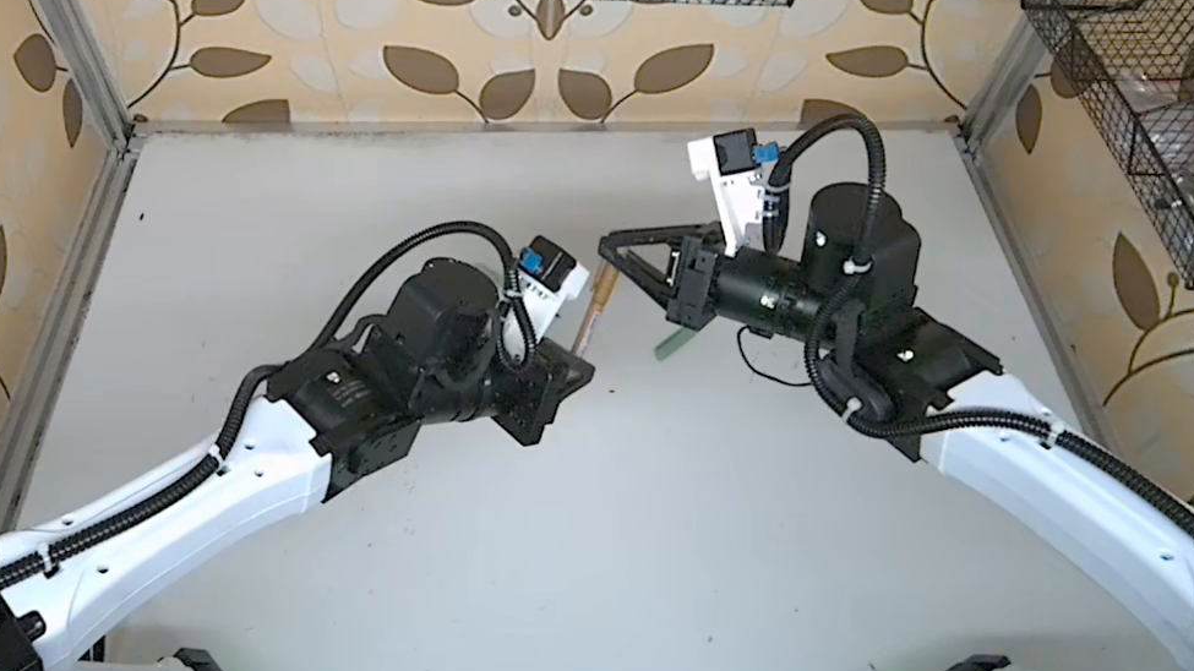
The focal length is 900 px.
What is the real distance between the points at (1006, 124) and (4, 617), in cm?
124.9
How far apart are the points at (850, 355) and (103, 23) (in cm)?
96.9
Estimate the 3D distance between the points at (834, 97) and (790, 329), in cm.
67.8
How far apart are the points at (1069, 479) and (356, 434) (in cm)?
40.2
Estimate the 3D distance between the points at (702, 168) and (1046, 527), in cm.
30.7
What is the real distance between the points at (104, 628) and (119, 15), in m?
0.87
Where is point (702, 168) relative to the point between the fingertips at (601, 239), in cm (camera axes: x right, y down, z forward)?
6.6, -5.4, -6.7
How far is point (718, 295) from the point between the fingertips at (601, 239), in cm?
11.1
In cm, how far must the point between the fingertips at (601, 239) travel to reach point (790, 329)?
16.5
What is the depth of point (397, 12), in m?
1.11
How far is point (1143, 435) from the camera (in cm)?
95.2
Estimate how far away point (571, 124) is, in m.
1.25
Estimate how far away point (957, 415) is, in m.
0.54
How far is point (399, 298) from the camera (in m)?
0.58
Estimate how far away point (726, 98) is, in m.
1.23
